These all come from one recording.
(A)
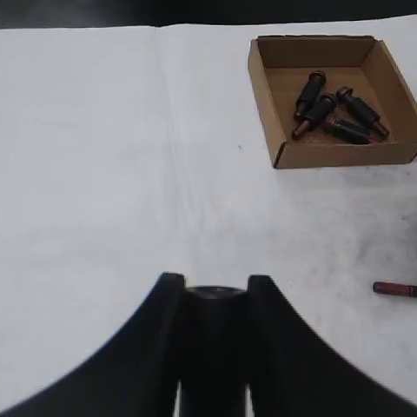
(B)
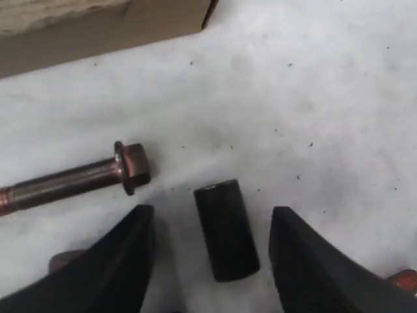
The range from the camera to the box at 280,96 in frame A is 19.2 inches.
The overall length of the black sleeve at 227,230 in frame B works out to 1.5 inches.
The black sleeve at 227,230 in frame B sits 4.9 inches from the camera.
